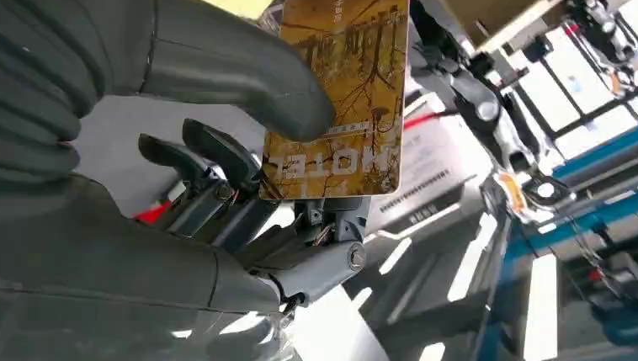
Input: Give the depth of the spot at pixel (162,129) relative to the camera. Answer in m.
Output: 2.357
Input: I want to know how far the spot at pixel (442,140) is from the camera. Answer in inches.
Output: 212.2
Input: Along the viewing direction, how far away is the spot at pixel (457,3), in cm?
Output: 234.1
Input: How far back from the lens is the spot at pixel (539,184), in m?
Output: 1.773
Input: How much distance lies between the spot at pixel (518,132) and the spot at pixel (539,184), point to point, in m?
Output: 0.363
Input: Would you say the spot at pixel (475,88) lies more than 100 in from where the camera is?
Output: No
